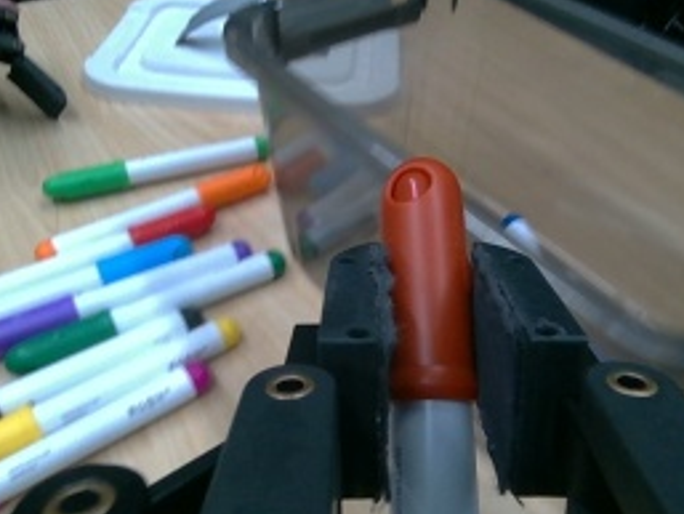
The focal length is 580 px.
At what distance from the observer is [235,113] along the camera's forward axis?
1.402ft

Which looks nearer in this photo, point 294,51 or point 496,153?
point 294,51

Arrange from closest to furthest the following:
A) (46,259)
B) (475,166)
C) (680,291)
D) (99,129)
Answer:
(680,291)
(46,259)
(475,166)
(99,129)

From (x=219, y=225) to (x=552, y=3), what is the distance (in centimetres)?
21.6

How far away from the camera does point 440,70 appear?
33.6cm

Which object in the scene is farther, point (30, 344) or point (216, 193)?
point (216, 193)

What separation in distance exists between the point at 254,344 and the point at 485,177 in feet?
0.587

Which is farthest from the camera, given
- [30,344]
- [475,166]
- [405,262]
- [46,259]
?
[475,166]

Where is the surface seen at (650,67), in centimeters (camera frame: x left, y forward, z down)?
(-14.2, 25.5, -8.7)

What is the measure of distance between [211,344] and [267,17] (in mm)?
150

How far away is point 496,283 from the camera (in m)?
0.084

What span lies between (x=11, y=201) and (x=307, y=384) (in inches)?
13.74

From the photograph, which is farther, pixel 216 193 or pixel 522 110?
pixel 216 193

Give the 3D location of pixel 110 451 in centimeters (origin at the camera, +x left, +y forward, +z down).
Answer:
(9.6, 24.9, 8.1)

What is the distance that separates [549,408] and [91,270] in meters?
0.273

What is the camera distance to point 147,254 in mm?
305

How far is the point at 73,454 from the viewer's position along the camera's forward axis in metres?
0.236

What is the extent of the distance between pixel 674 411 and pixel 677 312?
10.63 inches

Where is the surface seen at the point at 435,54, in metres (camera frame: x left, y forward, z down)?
(-0.054, 0.329, -0.117)

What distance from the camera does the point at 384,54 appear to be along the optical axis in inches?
12.38

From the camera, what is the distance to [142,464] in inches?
9.62

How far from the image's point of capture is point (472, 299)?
0.312 ft

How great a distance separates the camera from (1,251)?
0.326 metres
